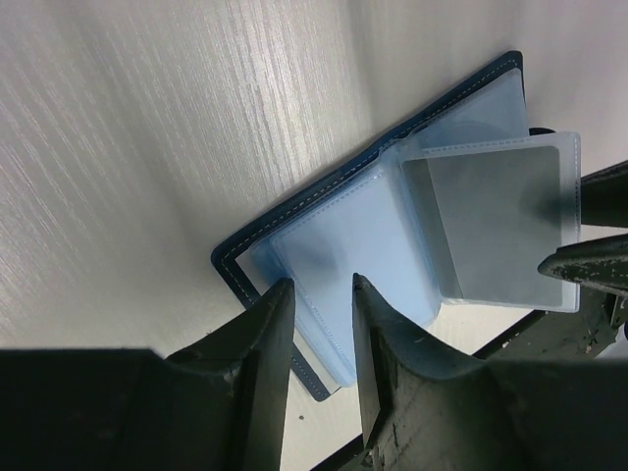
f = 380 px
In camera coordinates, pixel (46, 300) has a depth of 114 millimetres.
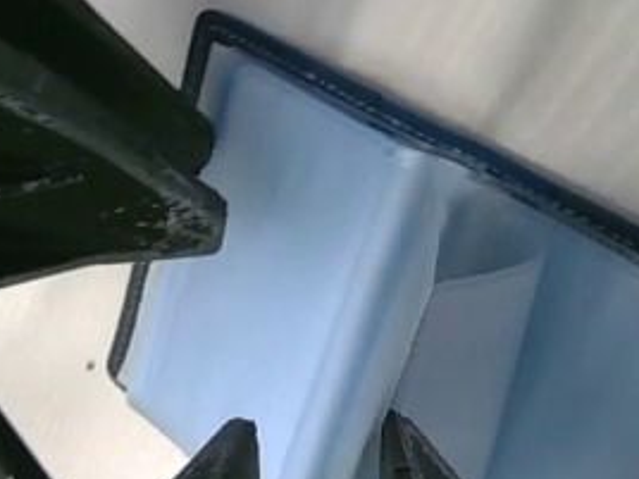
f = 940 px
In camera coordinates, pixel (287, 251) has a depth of 207 millimetres.
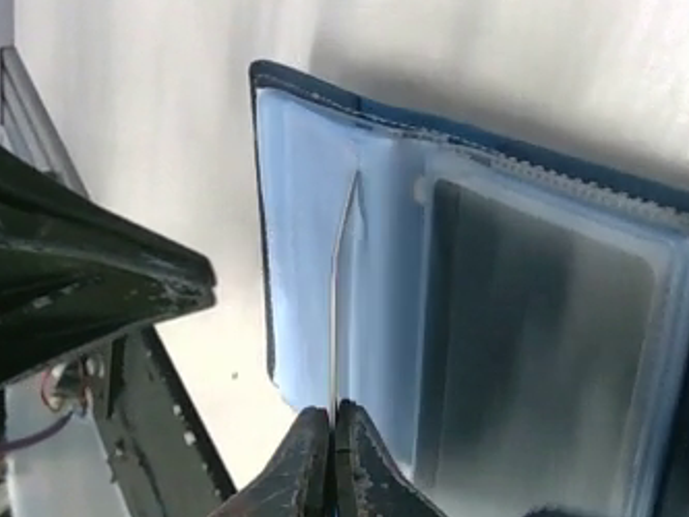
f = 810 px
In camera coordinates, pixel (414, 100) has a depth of 200 millimetres.
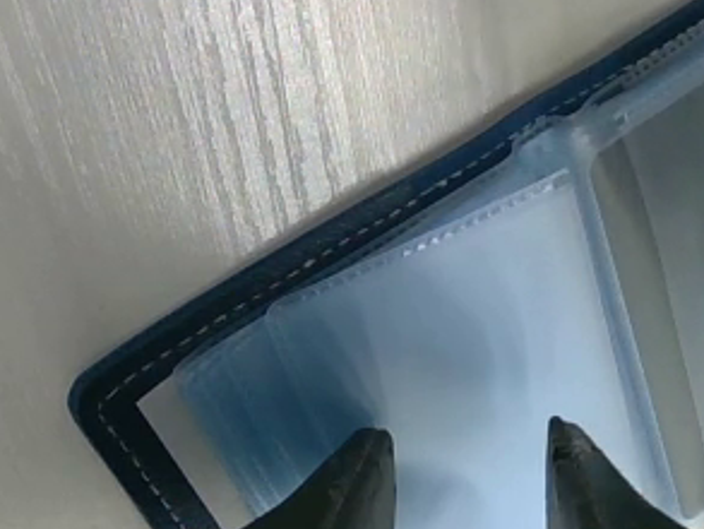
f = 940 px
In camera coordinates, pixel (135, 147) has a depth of 125 millimetres.
